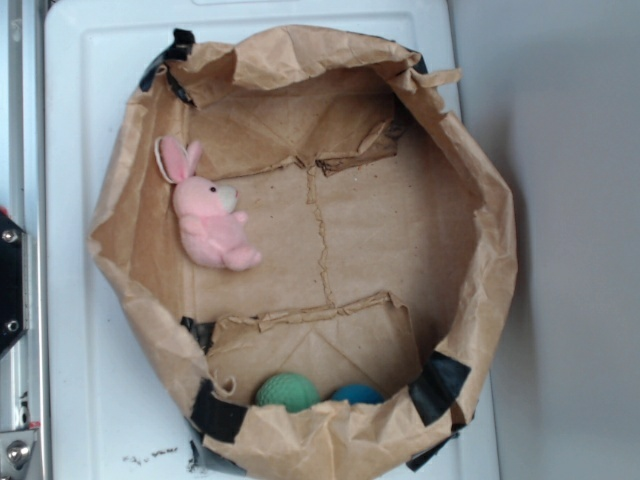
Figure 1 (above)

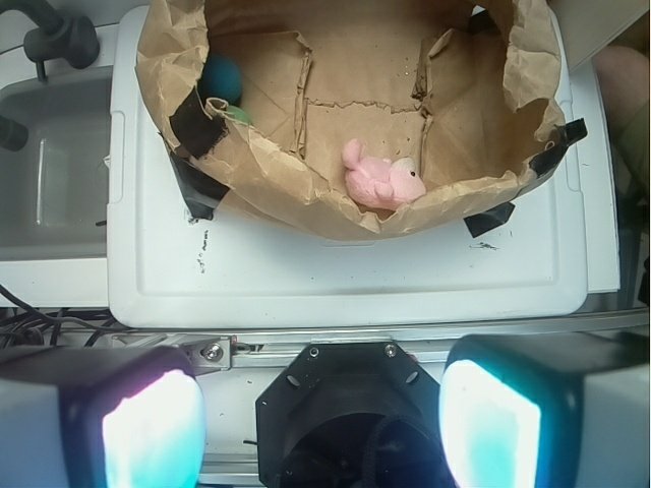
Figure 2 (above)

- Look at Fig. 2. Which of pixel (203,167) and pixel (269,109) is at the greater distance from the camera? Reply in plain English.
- Of pixel (203,167) and pixel (269,109), the more remote from the camera is pixel (269,109).
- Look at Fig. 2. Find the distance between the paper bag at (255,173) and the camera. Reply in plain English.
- The paper bag at (255,173) is at a depth of 6.7 in.
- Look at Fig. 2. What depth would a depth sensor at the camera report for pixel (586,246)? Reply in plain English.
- Along the camera's viewing axis, pixel (586,246) is 10.9 in out.
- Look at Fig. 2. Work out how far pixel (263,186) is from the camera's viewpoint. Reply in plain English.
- Pixel (263,186) is at a depth of 6.8 in.
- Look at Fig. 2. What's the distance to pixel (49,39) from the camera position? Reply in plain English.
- The camera is separated from pixel (49,39) by 10.7 in.
